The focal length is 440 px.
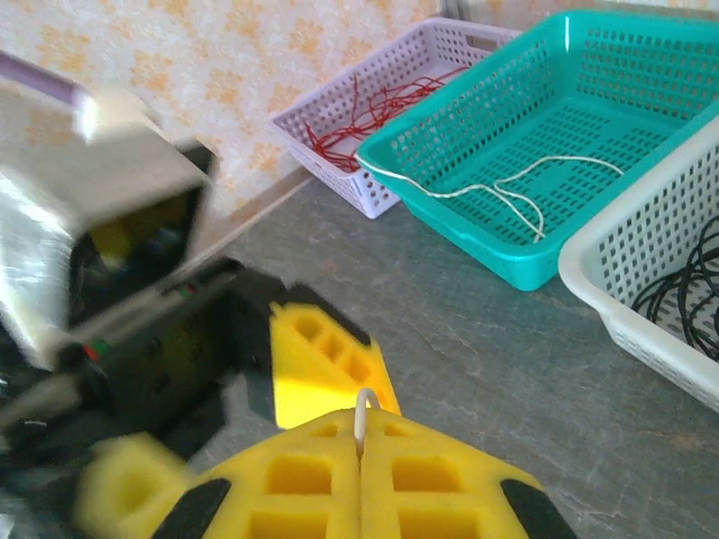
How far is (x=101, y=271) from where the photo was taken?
0.116 metres

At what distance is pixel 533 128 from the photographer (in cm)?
58.1

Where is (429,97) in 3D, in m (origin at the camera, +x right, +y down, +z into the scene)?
(0.077, -0.199, 0.515)

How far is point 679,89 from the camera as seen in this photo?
48.1 centimetres

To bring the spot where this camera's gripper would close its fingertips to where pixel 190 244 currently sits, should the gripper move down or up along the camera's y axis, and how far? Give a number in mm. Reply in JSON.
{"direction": "up", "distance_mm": 42}

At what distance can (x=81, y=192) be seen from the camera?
93 mm

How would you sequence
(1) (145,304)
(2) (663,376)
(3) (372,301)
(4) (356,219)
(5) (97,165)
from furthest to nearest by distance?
(4) (356,219), (3) (372,301), (2) (663,376), (1) (145,304), (5) (97,165)

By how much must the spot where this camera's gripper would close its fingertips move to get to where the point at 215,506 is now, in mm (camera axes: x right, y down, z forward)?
(-20, -3, -36)

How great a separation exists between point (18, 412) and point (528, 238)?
1.456ft

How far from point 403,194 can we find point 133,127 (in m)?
0.325

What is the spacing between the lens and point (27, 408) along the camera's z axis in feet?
0.391

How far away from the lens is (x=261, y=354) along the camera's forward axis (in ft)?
0.563

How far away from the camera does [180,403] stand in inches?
6.31

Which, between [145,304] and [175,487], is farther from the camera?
[145,304]

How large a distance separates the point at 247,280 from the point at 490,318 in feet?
1.006

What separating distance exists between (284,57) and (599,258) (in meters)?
0.524

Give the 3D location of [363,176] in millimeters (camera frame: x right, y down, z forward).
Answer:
(-1, -105, 518)

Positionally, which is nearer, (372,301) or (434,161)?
(372,301)

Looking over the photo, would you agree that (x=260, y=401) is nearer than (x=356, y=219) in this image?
Yes

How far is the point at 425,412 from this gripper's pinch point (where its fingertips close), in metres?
0.312

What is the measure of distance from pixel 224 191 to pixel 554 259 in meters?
0.511

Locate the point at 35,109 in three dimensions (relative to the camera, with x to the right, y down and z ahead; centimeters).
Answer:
(-38.9, -18.5, 51.5)

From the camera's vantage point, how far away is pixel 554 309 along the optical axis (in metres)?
0.409

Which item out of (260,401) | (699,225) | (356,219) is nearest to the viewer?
(260,401)

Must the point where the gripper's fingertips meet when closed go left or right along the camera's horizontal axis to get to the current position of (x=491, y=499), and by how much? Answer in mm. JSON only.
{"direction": "right", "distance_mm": 17}

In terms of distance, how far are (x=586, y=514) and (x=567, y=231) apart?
0.661 ft

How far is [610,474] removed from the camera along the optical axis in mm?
313
